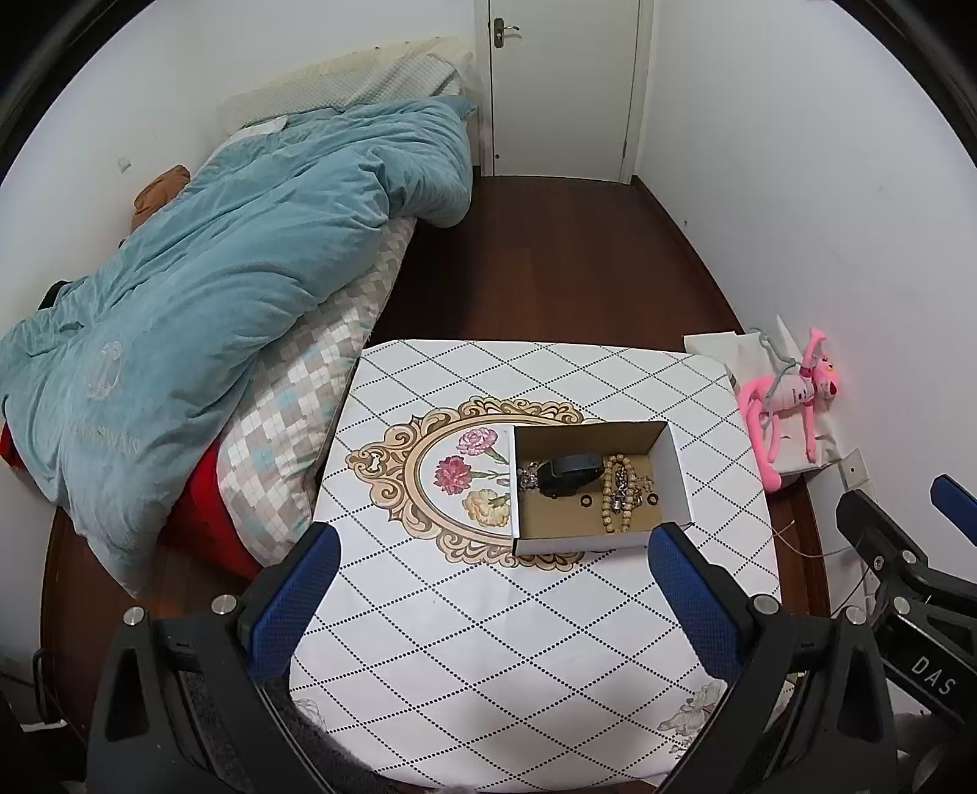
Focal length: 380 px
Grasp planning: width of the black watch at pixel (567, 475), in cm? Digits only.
7.3
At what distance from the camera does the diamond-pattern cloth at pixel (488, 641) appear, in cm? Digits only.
33.1
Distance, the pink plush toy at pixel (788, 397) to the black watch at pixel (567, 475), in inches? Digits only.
29.0
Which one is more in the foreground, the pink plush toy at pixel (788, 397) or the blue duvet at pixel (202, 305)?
blue duvet
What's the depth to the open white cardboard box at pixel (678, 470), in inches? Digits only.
14.1
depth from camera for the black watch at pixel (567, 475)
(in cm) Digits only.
38.4
